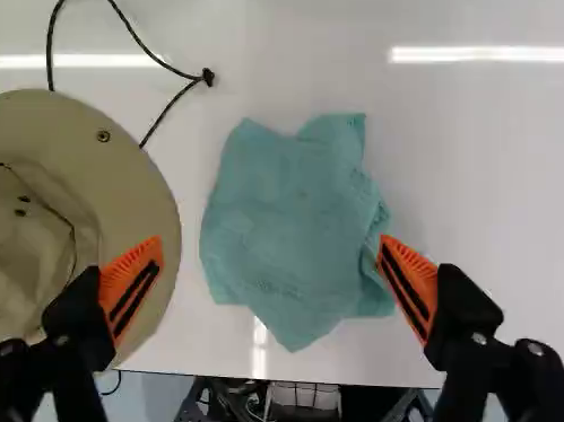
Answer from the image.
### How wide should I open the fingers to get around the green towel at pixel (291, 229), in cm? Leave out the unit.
17.7

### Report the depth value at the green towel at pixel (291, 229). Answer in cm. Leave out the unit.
23.7

